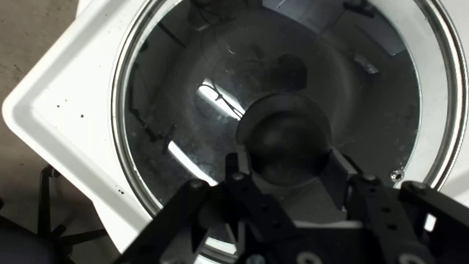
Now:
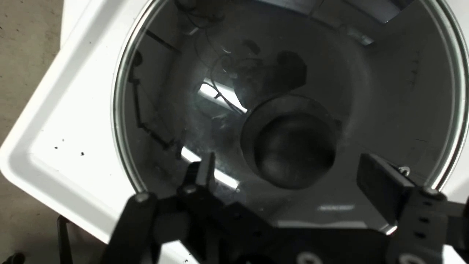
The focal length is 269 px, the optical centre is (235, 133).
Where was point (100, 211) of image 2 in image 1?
[91, 171]
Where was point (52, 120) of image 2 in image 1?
[58, 80]
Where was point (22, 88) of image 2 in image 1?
[23, 36]
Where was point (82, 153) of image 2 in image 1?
[81, 115]
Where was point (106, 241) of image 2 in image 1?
[92, 199]
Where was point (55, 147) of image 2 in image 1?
[58, 105]
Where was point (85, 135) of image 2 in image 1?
[87, 99]
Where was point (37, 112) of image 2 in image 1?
[46, 71]
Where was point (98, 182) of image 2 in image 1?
[93, 144]
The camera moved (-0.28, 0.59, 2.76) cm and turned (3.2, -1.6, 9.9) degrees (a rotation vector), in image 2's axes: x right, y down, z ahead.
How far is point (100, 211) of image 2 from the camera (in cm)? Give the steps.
Match in image 1: (91, 171)
Lens distortion: small
Without the rotation = (91, 171) rotated by (-3.2, 1.6, -9.9) degrees = (109, 209)
Parallax in x = 109 − 100 = 9 px, too small to triangulate
Estimated depth ≈ 34.5 cm
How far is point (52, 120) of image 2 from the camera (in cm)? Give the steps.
Match in image 1: (58, 80)
Lens distortion: small
Without the rotation = (58, 80) rotated by (-3.2, 1.6, -9.9) degrees = (65, 126)
Parallax in x = 65 − 52 = 13 px
Pixels from centre = 65 − 235 = -170 px
Depth = (focal length × move right − pixels from centre × move ahead) ÷ parallax = (269 × (-0.28) − (-170) × 2.76) ÷ 13 = (-75.32 − (-469.2)) ÷ 13 = 393.88 ÷ 13 = 30.3 cm
